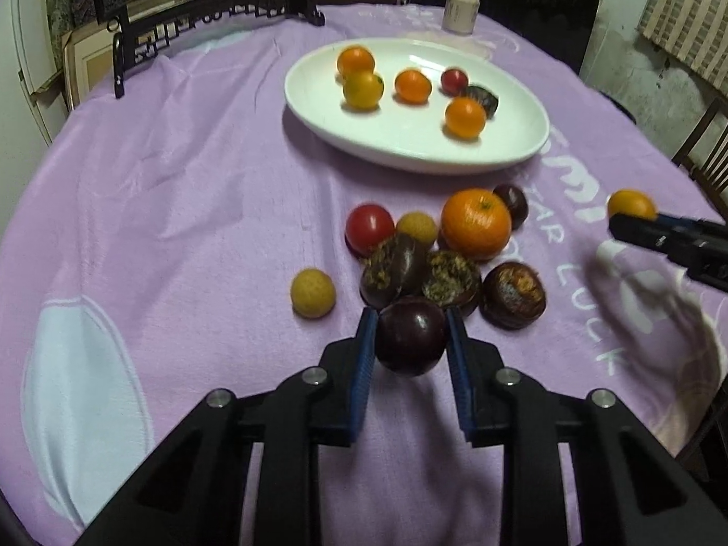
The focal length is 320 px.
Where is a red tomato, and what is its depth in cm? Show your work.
Pixel: (370, 224)
Edge pixels: (347, 244), (386, 210)
Size in pixels = sqrt((386 - 347)^2 + (244 - 210)^2) = 52 px
True size: about 2.9 cm
Depth = focal length * true size / size in pixels = 320 * 2.9 / 52 = 17.8 cm
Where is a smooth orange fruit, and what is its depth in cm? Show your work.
Pixel: (474, 215)
Edge pixels: (441, 217), (510, 231)
Size in pixels = sqrt((510 - 441)^2 + (231 - 217)^2) = 70 px
True size: about 4.4 cm
Depth = focal length * true size / size in pixels = 320 * 4.4 / 70 = 20.1 cm
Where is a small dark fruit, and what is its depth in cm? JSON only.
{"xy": [410, 337], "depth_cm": 11.5}
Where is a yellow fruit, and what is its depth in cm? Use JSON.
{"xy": [312, 288], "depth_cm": 15.2}
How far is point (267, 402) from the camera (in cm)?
6.6
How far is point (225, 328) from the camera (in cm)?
14.5
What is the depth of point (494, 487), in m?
0.112
